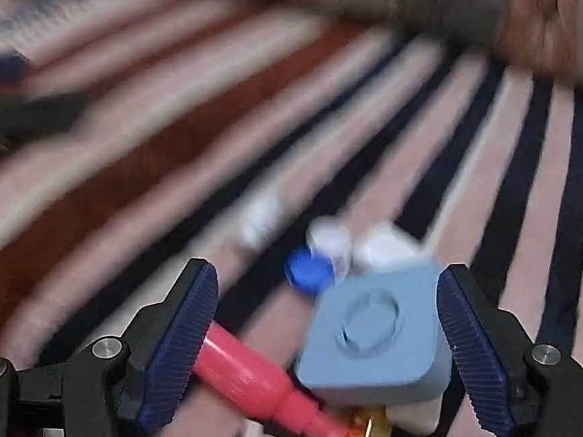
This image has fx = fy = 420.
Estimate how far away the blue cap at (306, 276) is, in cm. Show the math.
Physical size ~ 3.0 cm
Edge pixels: (299, 292), (319, 253)
Apparent size = sqrt((319 - 299)**2 + (292 - 253)**2) = 44 px
Depth = focal length * physical size / apparent size = 420 * 3.0 / 44 = 28.6 cm
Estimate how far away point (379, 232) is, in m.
0.300
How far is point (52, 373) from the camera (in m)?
0.064
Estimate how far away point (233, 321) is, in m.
0.250
